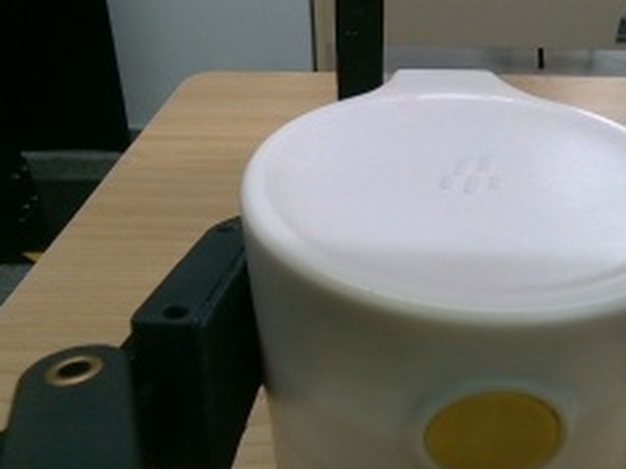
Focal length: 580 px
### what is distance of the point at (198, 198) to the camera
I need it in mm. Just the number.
364

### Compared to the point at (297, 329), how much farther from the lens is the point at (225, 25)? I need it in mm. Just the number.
1434

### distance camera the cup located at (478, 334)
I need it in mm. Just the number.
57

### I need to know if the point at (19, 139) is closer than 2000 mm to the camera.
Yes

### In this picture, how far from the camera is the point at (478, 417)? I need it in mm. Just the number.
63

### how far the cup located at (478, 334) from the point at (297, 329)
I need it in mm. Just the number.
22

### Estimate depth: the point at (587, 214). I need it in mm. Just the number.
68

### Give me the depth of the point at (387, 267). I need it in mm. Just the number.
62

